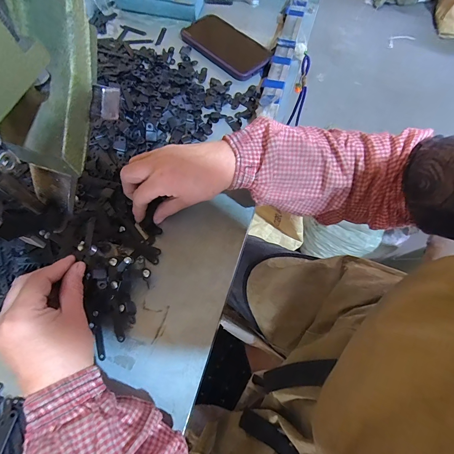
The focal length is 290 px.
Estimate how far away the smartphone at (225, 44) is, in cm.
50.1
